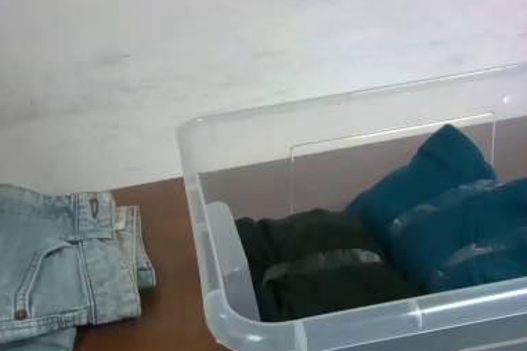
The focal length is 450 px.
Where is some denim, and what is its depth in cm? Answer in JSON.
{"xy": [36, 270], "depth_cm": 39.2}
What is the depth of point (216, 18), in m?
0.55
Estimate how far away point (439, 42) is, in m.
0.60
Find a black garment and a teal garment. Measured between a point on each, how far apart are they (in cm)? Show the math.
Black garment: at (322, 274), depth ~ 31.1 cm
Teal garment: at (448, 165), depth ~ 35.6 cm
Gap across the image ~ 13.9 cm
Depth gap = 35.6 - 31.1 = 4.5 cm
Straight-line distance = sqrt(gap across the image**2 + depth gap**2) = sqrt(13.9**2 + 4.5**2) = 14.6 cm
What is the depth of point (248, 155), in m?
0.40
